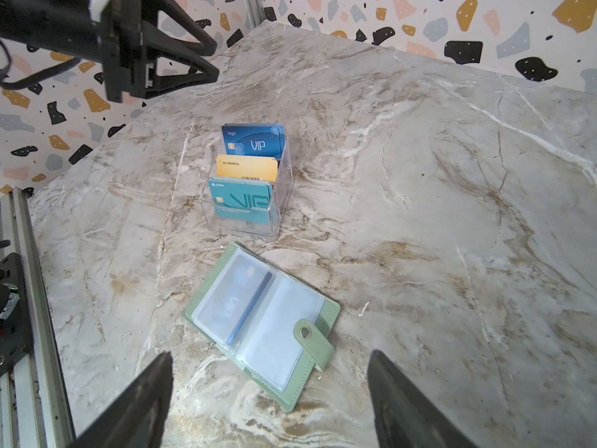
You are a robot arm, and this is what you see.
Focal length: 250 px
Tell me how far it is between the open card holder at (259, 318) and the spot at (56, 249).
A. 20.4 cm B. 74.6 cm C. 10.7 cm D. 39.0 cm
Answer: D
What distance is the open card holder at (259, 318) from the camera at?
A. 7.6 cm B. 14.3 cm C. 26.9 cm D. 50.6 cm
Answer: C
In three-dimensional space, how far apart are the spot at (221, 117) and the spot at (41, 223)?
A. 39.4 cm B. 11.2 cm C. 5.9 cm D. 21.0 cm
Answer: A
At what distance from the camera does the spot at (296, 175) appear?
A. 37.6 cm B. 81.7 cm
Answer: A
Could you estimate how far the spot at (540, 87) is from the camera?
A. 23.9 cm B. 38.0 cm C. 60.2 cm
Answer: B
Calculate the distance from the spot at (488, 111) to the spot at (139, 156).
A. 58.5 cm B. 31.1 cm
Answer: A
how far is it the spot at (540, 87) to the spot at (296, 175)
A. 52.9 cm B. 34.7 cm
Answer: B
